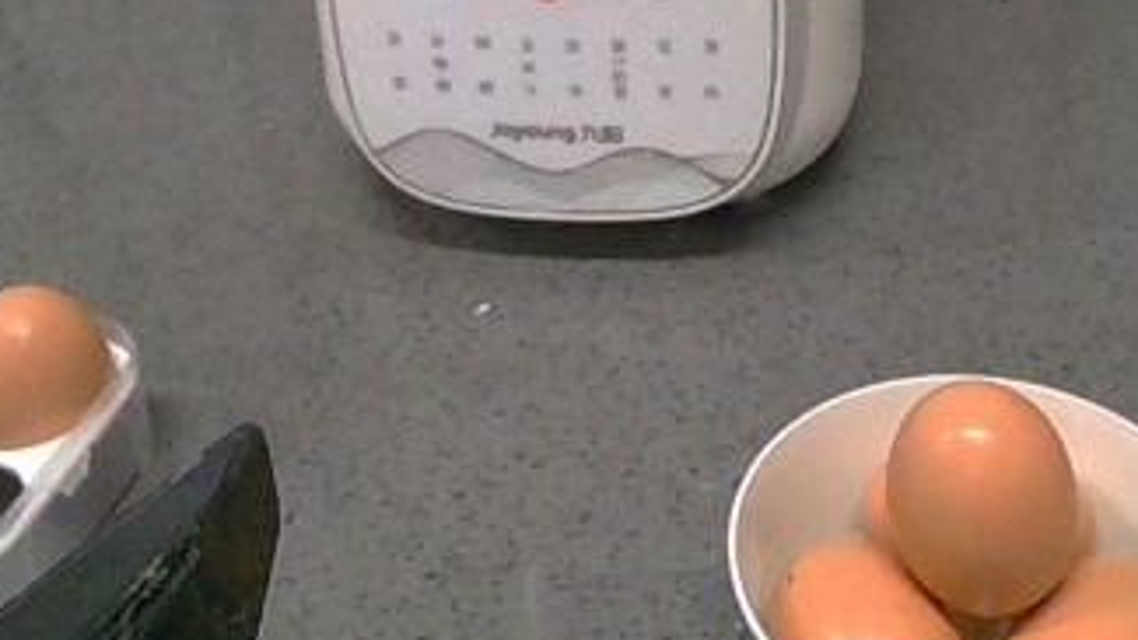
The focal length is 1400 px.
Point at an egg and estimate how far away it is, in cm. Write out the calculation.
Position in the image: (978, 494)
Endpoints: (902, 422), (1067, 579)
Apparent span = √((1067 − 902)² + (579 − 422)²) = 228 px
Actual span ≈ 4.9 cm
Depth = focal length × actual span / apparent span = 1400 × 4.9 / 228 = 30.1 cm
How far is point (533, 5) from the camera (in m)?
0.445
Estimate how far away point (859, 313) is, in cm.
47.6
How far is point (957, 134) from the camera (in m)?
0.583
